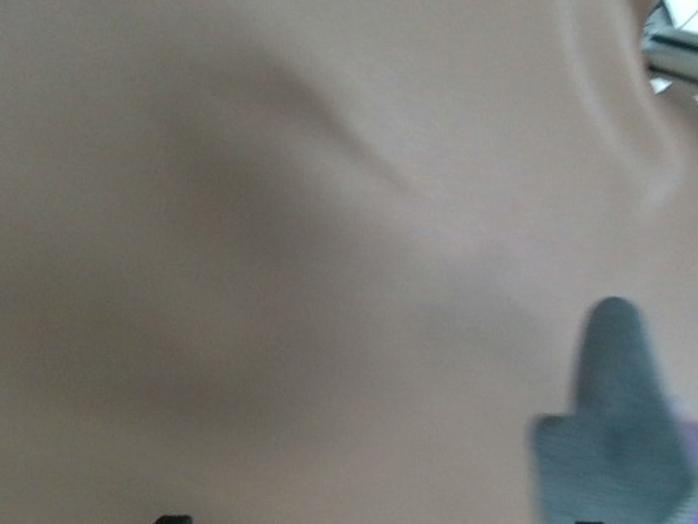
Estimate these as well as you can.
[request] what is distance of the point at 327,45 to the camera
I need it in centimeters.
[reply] Depth: 55.9 cm.
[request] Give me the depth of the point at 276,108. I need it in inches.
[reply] I'd say 22.4 in.
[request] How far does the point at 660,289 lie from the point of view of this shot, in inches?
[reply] The camera is 32.1 in from the point at 660,289.
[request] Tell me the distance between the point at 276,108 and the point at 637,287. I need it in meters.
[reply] Approximately 0.521 m.
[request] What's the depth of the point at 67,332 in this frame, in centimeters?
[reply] About 59.4 cm from the camera.
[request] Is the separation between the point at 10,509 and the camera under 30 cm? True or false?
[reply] False.
